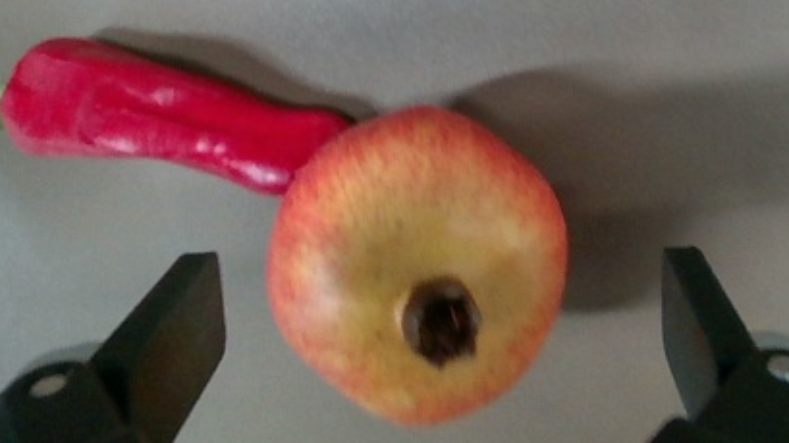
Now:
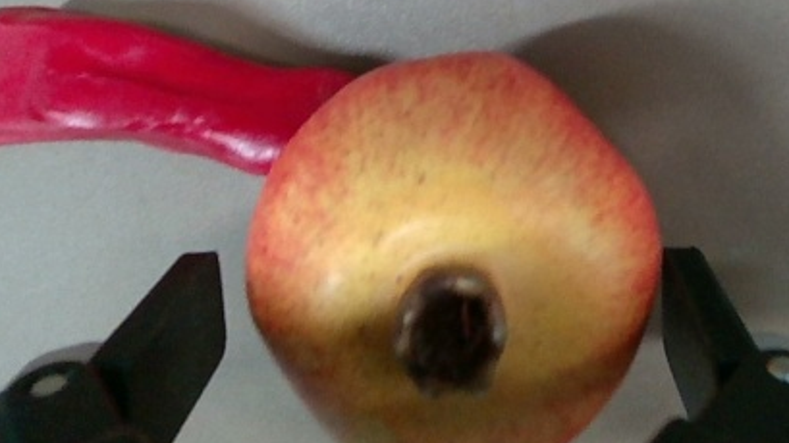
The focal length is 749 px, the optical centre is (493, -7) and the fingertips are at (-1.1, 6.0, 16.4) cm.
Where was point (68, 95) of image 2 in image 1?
[112, 125]
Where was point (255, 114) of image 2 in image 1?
[267, 148]
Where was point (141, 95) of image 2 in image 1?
[173, 128]
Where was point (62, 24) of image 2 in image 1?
[103, 62]
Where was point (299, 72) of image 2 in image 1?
[302, 112]
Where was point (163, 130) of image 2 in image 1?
[191, 157]
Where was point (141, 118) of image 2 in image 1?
[173, 146]
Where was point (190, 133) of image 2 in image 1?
[213, 160]
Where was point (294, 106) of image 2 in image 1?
[299, 142]
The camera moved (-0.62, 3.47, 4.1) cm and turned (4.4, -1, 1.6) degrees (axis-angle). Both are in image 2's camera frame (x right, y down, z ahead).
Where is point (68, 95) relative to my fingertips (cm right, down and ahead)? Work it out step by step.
Match in image 1: (112, 125)
Lens distortion: small
Without the rotation = (112, 125) rotated by (-4.4, 1, -1.6) degrees = (127, 194)
Disparity in y = 194 - 95 = 99 px
Pixels from centre = 194 - (-7) = 201 px
Depth = (focal length * move down - pixels from centre * move ahead) / disparity = (749 * 3.47 - 201 * 4.1) / 99 = (2599.03 - 824.1) / 99 = 1774.93 / 99 = 17.9 cm
Right of the camera = (x - centre x) * depth / focal length = (68 - 493) * 17.9 / 749 = -10.2 cm
Down from the camera = (y - centre y) * depth / focal length = (95 - (-7)) * 17.9 / 749 = 2.4 cm
From the fingertips = (right, down, depth) - fingertips = (-10.2, 2.4, 17.9) - (-1.1, 6.0, 16.4) = (-9.1, -3.6, 1.5) cm
Is that point where the fingertips would close? no
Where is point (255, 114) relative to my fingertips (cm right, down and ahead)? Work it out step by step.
Match in image 1: (267, 148)
Lens distortion: small
Without the rotation = (267, 148) rotated by (-4.4, 1, -1.6) degrees = (282, 214)
Disparity in y = 214 - 114 = 100 px
Pixels from centre = 214 - (-7) = 221 px
Depth = (focal length * move down - pixels from centre * move ahead) / disparity = (749 * 3.47 - 221 * 4.1) / 100 = (2599.03 - 906.1) / 100 = 1692.93 / 100 = 16.9 cm
Right of the camera = (x - centre x) * depth / focal length = (255 - 493) * 16.9 / 749 = -5.4 cm
Down from the camera = (y - centre y) * depth / focal length = (114 - (-7)) * 16.9 / 749 = 2.7 cm
From the fingertips = (right, down, depth) - fingertips = (-5.4, 2.7, 16.9) - (-1.1, 6.0, 16.4) = (-4.3, -3.3, 0.5) cm
Is that point where the fingertips would close? no
